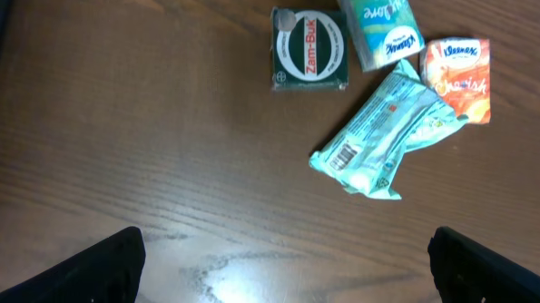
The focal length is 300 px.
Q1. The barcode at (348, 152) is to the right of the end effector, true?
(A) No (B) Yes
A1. B

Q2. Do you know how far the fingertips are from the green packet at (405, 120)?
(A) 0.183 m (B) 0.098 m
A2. A

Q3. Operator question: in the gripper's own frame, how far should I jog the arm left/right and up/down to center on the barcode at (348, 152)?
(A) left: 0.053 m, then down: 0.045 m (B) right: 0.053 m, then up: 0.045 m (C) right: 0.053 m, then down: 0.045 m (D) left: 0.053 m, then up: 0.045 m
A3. C

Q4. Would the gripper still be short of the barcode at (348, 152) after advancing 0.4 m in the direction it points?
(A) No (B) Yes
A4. A

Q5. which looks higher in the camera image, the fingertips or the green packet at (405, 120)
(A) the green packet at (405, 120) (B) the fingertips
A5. A

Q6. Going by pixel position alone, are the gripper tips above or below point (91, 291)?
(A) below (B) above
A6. B

